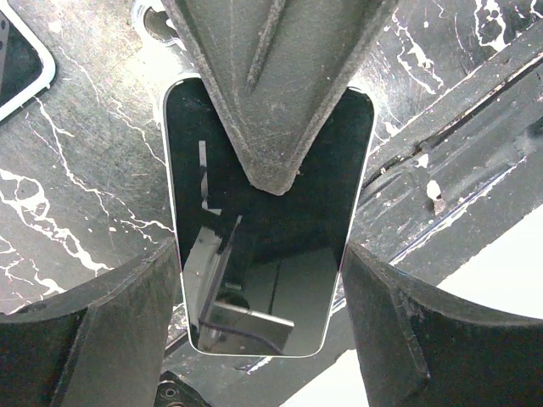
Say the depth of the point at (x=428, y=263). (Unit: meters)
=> Somewhere near 0.306 m.
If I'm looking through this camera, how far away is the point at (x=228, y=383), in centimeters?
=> 30.7 cm from the camera.
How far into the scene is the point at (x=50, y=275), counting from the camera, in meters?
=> The depth is 0.243 m.
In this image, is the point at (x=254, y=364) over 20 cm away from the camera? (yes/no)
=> yes
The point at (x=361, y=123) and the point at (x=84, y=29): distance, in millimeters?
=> Best guess: 190 mm.
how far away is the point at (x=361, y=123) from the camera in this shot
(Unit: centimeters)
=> Maybe 10.3 cm.
